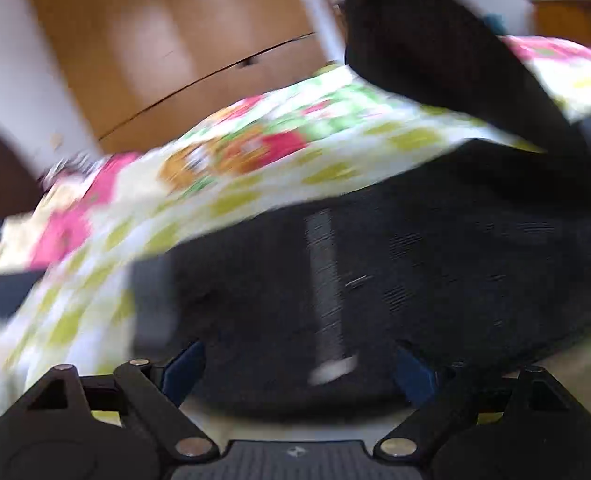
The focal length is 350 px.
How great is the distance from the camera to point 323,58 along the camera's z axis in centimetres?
207.6

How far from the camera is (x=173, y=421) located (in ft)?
0.213

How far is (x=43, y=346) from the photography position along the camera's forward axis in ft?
0.984

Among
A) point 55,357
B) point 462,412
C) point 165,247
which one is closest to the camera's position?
point 462,412

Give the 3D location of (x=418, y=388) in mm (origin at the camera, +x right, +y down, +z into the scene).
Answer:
(41, 48, 102)

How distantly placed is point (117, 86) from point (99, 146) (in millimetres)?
440

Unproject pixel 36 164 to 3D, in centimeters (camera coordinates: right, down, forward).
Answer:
(-131.3, -40.6, 139.0)

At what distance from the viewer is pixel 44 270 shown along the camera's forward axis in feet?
2.004

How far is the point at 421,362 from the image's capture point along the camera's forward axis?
10.5 centimetres

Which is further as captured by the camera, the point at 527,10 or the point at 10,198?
the point at 527,10

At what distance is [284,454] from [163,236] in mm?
389

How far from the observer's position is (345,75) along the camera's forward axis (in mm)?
933

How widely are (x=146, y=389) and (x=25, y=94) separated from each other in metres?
2.168

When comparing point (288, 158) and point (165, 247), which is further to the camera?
point (288, 158)

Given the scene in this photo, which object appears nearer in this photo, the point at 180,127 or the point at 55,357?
the point at 55,357

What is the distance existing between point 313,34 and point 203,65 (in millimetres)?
727

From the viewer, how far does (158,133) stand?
2.128 m

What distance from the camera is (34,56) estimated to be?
1.530 m

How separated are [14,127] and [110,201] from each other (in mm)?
1090

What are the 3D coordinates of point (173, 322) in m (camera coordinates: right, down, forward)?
(-0.083, 0.055, 0.221)

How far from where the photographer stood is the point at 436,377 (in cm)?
9.3

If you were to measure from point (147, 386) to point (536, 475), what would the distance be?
3.57 inches

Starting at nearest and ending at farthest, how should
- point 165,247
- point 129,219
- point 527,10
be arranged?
point 165,247 < point 129,219 < point 527,10
